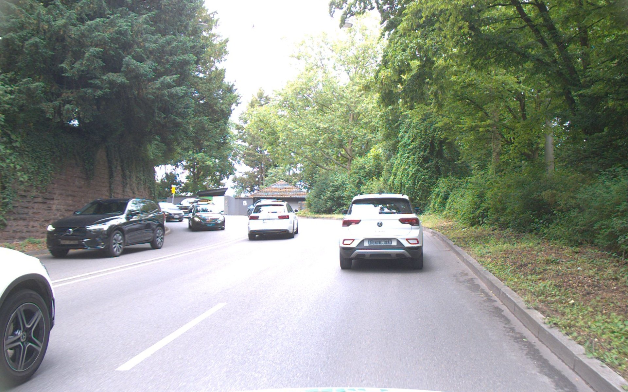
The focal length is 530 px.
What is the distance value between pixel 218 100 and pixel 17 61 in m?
11.6

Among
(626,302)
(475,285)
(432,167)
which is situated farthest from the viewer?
(432,167)

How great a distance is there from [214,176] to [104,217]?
5453cm

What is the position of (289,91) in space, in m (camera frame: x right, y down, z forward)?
(-2.39, -7.80, 42.69)

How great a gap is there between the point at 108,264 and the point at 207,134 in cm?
1509

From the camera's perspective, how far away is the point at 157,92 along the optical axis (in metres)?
17.5

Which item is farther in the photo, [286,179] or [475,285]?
[286,179]

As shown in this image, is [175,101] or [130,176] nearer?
[175,101]

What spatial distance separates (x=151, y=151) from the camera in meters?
25.2

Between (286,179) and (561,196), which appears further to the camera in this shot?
(286,179)

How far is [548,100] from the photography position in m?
16.6

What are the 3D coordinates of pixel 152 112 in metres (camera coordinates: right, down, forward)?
(-6.17, -2.84, 19.56)

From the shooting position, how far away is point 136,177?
81.9ft

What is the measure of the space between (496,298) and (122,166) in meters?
19.2

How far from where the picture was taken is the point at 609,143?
36.3ft

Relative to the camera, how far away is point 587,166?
36.5ft

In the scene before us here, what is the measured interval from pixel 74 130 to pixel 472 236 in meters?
15.7

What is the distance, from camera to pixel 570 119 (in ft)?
47.0

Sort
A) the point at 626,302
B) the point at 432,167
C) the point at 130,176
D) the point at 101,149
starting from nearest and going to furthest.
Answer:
the point at 626,302 < the point at 101,149 < the point at 130,176 < the point at 432,167

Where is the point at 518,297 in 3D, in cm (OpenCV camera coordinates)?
(275, 137, 726)

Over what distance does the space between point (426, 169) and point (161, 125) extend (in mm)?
14764

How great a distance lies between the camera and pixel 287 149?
42821 millimetres

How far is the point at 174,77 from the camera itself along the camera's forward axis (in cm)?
2015
